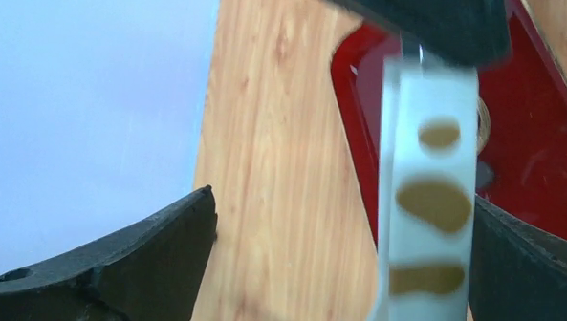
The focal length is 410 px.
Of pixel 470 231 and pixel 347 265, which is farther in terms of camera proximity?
pixel 347 265

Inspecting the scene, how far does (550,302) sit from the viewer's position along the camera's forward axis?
0.076m

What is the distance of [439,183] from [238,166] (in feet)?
1.313

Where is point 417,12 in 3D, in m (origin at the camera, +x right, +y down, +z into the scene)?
(0.029, -0.032, 0.085)

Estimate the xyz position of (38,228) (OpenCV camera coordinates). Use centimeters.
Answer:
(-25.3, 7.1, 46.8)

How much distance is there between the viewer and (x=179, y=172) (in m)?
0.565

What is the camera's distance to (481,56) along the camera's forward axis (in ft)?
0.291

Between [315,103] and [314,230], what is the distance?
12.5 cm

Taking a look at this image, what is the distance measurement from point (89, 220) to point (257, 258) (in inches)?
7.92

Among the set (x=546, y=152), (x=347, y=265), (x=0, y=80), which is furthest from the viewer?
(x=0, y=80)

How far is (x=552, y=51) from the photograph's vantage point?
24.7cm

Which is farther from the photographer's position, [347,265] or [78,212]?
[78,212]

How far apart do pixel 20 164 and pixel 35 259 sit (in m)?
0.100

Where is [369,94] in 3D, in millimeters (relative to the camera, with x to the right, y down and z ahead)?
(76, -59, 359)

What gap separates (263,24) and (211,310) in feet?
1.120

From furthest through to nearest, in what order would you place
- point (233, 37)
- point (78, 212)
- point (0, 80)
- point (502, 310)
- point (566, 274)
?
point (233, 37)
point (78, 212)
point (0, 80)
point (502, 310)
point (566, 274)

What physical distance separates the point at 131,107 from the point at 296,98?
216mm

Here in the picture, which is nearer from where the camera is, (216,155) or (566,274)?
(566,274)

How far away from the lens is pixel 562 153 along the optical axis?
233 mm

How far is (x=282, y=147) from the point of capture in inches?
17.34

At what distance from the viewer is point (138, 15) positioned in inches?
20.61

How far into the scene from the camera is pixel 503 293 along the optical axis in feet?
0.321

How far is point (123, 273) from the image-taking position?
8.8 cm
